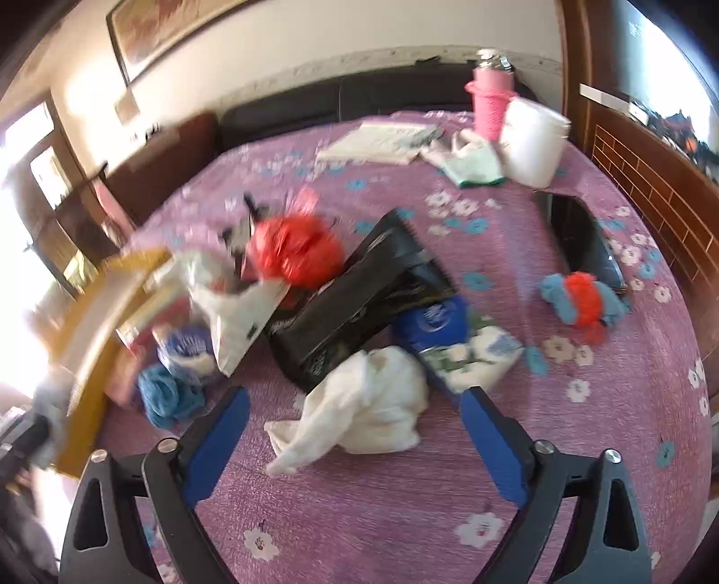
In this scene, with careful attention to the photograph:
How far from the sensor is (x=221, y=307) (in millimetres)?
175

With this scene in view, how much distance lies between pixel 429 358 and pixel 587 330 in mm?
138

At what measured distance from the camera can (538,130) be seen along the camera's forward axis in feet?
0.708

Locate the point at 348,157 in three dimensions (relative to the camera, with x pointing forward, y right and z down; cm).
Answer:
(41.7, -1.0, -25.8)

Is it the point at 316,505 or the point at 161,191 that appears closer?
the point at 316,505

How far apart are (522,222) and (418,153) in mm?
219

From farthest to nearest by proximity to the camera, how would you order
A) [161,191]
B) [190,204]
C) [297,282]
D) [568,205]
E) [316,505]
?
[161,191] → [190,204] → [568,205] → [297,282] → [316,505]

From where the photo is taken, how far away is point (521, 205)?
262mm

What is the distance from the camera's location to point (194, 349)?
0.615 ft

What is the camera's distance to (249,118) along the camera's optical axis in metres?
1.276

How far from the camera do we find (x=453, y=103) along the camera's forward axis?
1.028m

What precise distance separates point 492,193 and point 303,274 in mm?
247

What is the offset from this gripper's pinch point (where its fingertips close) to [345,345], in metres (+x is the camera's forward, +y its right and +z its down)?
(0.032, -0.007, -0.016)

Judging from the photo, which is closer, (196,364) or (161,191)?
(196,364)

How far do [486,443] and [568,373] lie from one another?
0.405 feet

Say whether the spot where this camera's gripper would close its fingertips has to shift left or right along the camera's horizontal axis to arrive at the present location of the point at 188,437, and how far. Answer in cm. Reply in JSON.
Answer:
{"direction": "left", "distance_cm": 5.5}

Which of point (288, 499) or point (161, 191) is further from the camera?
point (161, 191)

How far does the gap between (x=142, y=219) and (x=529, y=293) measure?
159.1cm

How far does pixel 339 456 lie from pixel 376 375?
0.060 metres

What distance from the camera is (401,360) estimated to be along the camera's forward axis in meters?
0.153

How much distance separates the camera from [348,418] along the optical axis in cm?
13.3

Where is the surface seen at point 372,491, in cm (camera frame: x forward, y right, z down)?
(13.5, 1.0, 10.5)

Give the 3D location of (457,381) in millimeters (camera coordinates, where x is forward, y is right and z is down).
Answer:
(144, 57, 40)

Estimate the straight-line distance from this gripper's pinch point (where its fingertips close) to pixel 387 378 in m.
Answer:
0.022

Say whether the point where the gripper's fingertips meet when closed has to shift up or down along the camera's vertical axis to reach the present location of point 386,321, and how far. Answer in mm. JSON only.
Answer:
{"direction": "up", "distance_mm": 30}

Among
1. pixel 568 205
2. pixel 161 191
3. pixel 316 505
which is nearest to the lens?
pixel 316 505

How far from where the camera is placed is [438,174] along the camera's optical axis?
0.326 meters
